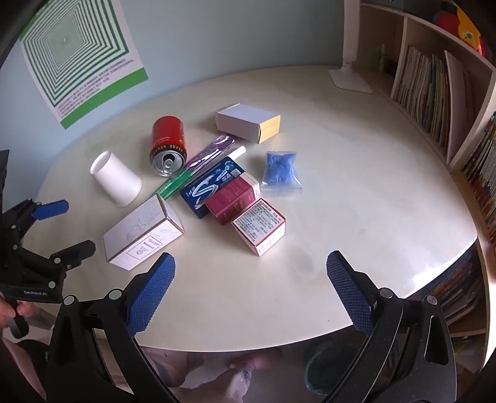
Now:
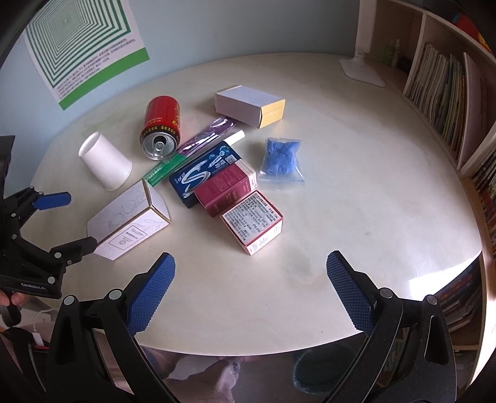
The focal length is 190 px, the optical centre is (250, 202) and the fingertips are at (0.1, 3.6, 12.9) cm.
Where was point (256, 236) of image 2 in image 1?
[264, 237]
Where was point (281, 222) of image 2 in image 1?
[284, 224]
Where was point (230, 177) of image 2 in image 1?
[237, 188]
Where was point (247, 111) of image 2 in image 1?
[246, 128]
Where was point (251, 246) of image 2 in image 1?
[260, 247]
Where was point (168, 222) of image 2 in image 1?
[182, 231]
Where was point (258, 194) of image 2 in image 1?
[263, 202]
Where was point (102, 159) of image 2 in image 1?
[113, 177]
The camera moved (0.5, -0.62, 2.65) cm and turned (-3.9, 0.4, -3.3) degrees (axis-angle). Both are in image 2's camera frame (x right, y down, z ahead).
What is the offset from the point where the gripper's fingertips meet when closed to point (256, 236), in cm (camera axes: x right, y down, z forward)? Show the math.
In image 1: (264, 237)
Lens distortion: too large to triangulate
Depth by eye ≈ 16.3 cm
Right of the camera = (x - centre x) × depth / focal length = (256 - 250) × 16.3 / 190 = 0.5 cm
Down from the camera = (y - centre y) × depth / focal length = (236 - 202) × 16.3 / 190 = 2.9 cm
From the fingertips = (right, down, depth) - fingertips = (0.5, 2.9, 16.3) - (0.1, 3.6, 12.9) = (0.4, -0.7, 3.4) cm
Between the fingers? no
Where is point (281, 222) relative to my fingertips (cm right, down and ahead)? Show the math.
In image 1: (284, 224)
Lens distortion: small
Corrected for the turn = (284, 224) rotated by (3.9, -0.4, 3.3) degrees = (281, 213)
Shift in y = 213 - 222 = -9 px, too small to triangulate
Depth by eye ≈ 17.4 cm
Right of the camera = (x - centre x) × depth / focal length = (281 - 250) × 17.4 / 190 = 2.8 cm
Down from the camera = (y - centre y) × depth / focal length = (222 - 202) × 17.4 / 190 = 1.8 cm
From the fingertips = (right, down, depth) - fingertips = (2.8, 1.8, 17.4) - (0.1, 3.6, 12.9) = (2.7, -1.8, 4.5) cm
Between the fingers? no
